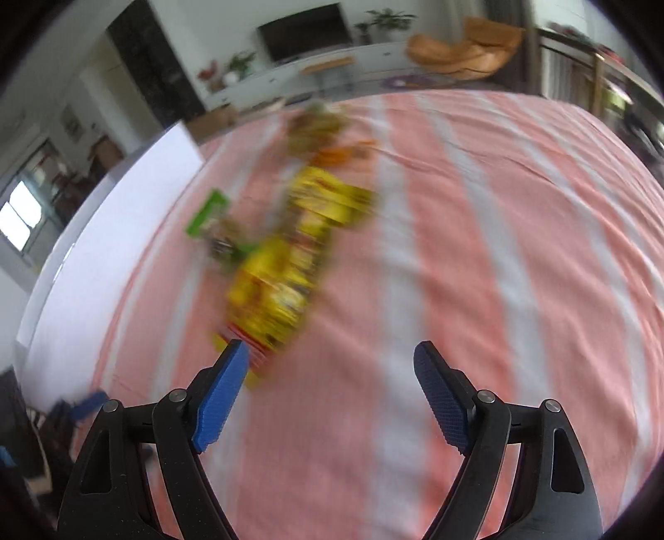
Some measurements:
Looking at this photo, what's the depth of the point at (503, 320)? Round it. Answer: About 13 centimeters
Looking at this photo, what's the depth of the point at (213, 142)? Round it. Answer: About 46 centimeters
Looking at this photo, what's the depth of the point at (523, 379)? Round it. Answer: About 10 centimeters
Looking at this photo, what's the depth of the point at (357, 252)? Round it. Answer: About 19 centimeters
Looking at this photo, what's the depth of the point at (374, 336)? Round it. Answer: About 15 centimeters
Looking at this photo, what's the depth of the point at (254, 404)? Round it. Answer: About 14 centimeters
